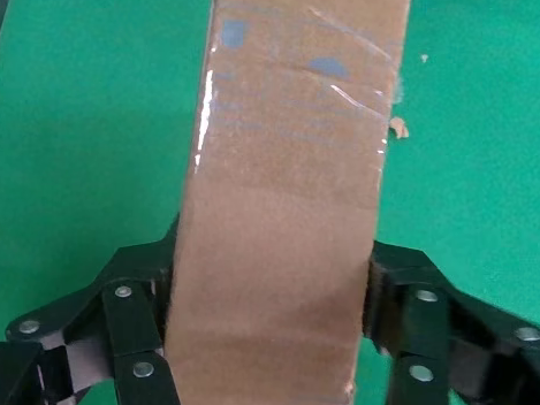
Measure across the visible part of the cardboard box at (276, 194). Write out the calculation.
Physical size: about 4.9 cm
Opposite edges: (187, 183), (376, 208)
Apparent size = sqrt((376 - 187)^2 + (208 - 183)^2) = 191 px
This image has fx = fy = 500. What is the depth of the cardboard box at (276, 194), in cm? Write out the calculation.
Depth = focal length * physical size / apparent size = 500 * 4.9 / 191 = 12.8 cm
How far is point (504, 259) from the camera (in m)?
0.39
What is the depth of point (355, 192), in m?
0.13
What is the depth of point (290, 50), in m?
0.13
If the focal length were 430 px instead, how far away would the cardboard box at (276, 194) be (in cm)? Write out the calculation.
Depth = focal length * physical size / apparent size = 430 * 4.9 / 191 = 11.0 cm
